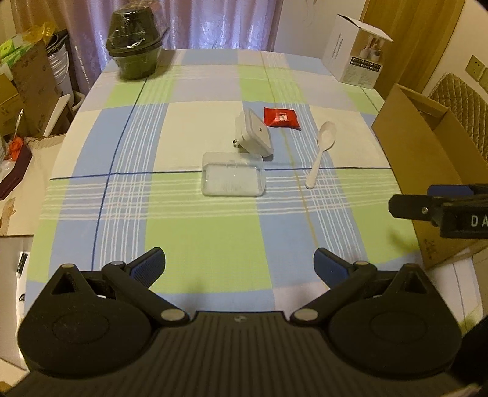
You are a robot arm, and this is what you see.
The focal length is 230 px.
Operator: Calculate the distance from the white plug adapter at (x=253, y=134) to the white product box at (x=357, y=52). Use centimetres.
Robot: 44.1
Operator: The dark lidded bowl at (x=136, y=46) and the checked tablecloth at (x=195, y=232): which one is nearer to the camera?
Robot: checked tablecloth
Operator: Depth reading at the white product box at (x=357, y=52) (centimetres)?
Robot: 46.1
